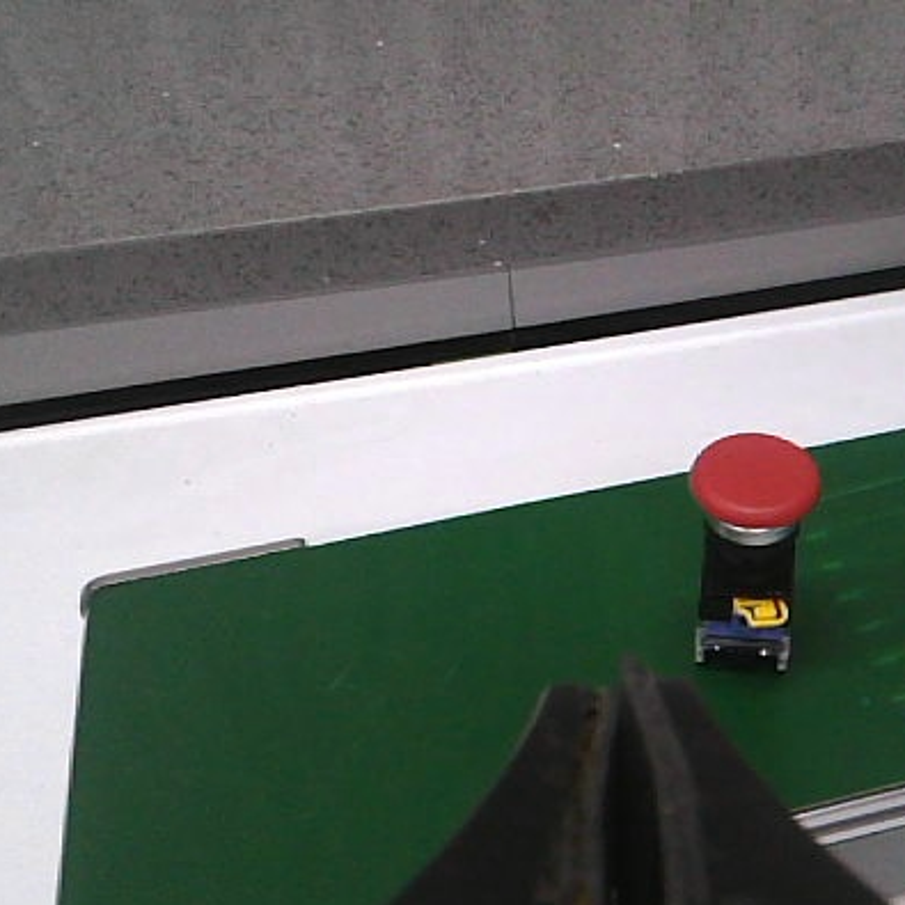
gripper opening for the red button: 37mm
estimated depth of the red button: 323mm
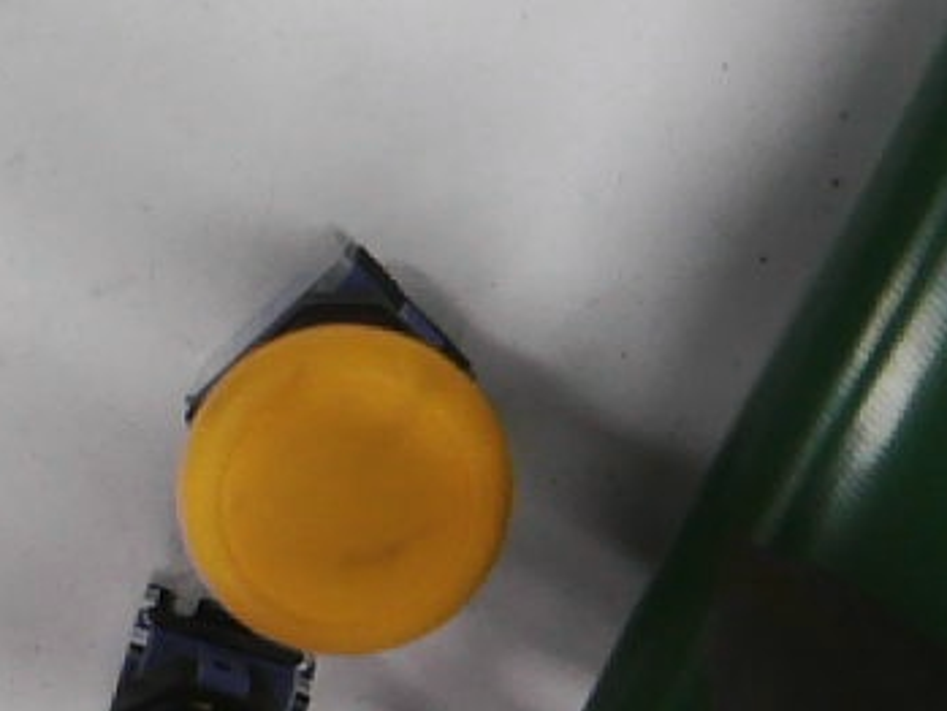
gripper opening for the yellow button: 37mm
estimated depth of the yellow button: 150mm
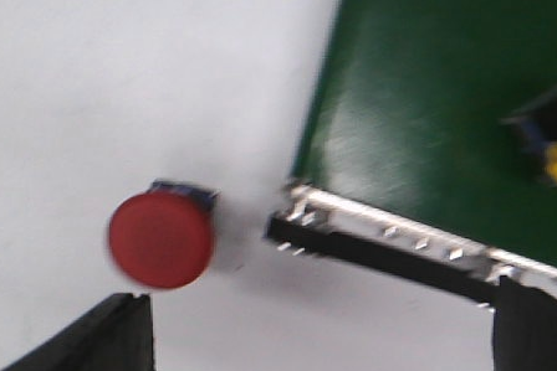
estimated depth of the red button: 223mm
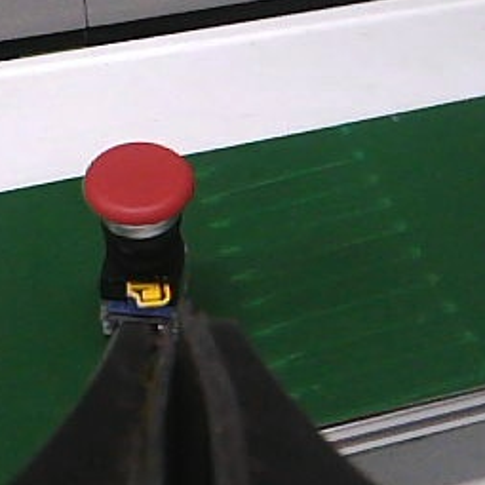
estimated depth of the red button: 315mm
